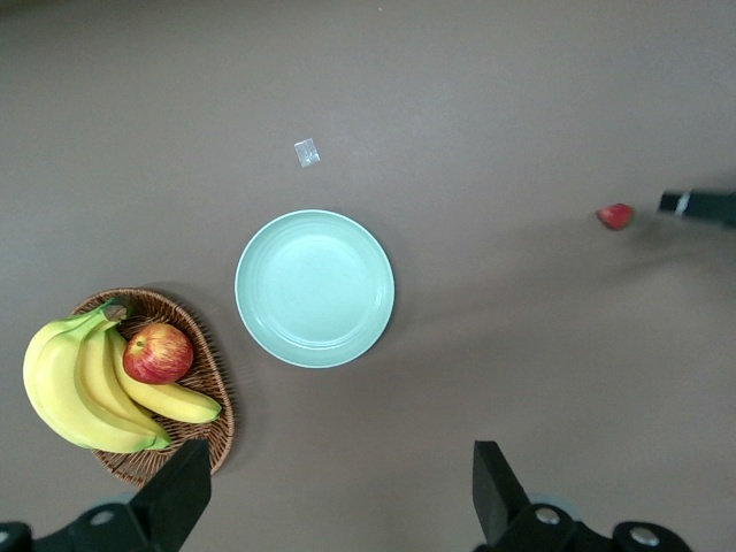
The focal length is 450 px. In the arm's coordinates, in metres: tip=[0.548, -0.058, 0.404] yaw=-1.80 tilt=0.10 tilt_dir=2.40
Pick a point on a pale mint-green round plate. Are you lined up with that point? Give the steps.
Pale mint-green round plate: at (313, 276)
Spot straight below the gripper: (379, 274)
Offset right in the picture ≈ -0.084 m
Offset up in the picture ≈ -0.003 m
Picture right, in the arm's axes = (cos(yaw), sin(yaw)) = (cos(-1.80), sin(-1.80)) = (-0.227, -0.974)
Picture up, in the arm's axes = (-sin(yaw), cos(yaw)) = (0.974, -0.227)
Move = offset right × picture right + offset up × picture up = -0.084 × (-0.227, -0.974) + (-0.003) × (0.974, -0.227) = (0.016, 0.082) m
Target = tip + move = (0.548, -0.058) + (0.016, 0.082) = (0.564, 0.024) m
Length of the move = √(0.016² + 0.082²) = 0.084 m
Lined up (within 0.02 m)? 0.084 ≥ 0.02, so no
